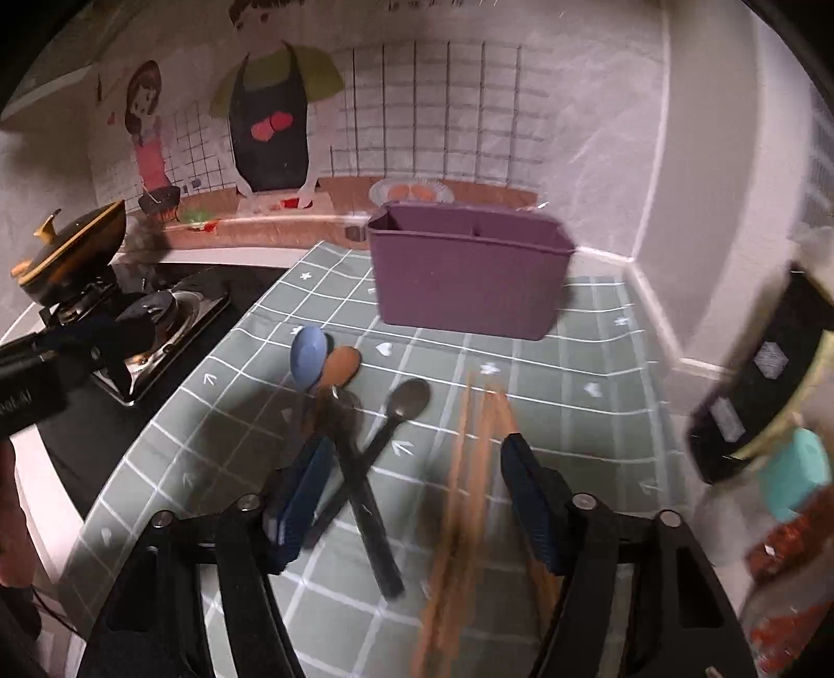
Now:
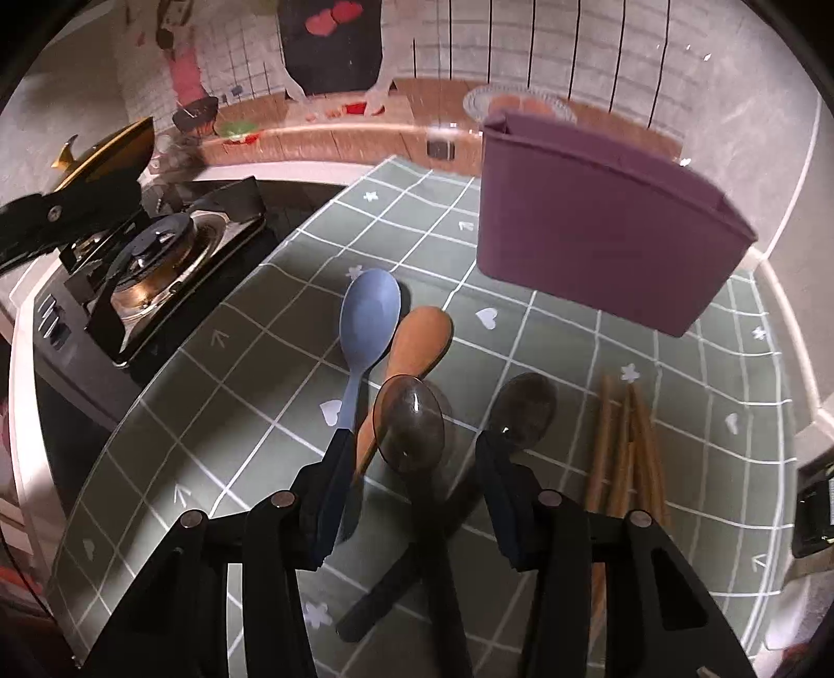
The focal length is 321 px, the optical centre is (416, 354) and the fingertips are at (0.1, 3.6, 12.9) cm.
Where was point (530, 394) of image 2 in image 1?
[413, 390]
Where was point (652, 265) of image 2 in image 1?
[493, 293]
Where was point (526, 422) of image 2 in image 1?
[410, 406]
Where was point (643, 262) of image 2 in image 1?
[486, 293]
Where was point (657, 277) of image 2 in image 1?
[500, 301]
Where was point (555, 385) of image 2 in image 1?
[431, 383]
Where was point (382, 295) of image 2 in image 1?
[315, 343]
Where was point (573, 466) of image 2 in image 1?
[445, 428]
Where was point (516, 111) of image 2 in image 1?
[402, 200]
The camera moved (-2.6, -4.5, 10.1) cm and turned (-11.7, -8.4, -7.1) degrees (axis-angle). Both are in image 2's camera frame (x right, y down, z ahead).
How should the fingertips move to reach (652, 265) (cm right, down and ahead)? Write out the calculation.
In image 1: (493, 293)
Lens distortion: too large to triangulate
Estimated depth ≈ 15.4 cm
Right of the camera ≈ 14.7 cm
Down from the camera ≈ -5.5 cm
From the fingertips = (right, down, depth) − fingertips = (14.7, -5.5, 15.4) − (0.1, 3.6, 12.9) = (14.6, -9.1, 2.5) cm
Between the fingers? no
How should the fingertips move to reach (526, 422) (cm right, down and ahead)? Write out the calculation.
In image 1: (410, 406)
Lens distortion: small
Without the rotation = (410, 406) rotated by (11.7, 8.4, 7.1) degrees = (455, 342)
Disparity in y = 342 − 422 = -80 px
Pixels from centre = 342 − 354 = -12 px
Depth = (focal length × move down − pixels from centre × move ahead) / disparity = (321 × (-4.5) − (-12) × 10.1) / (-80) = (-1444.5 − (-121.2)) / (-80) = -1323.3 / (-80) = 16.5 cm
Right of the camera ≈ 6.0 cm
Down from the camera ≈ 3.7 cm
From the fingertips = (right, down, depth) − fingertips = (6.0, 3.7, 16.5) − (0.1, 3.6, 12.9) = (5.9, 0.1, 3.6) cm
Between the fingers? no
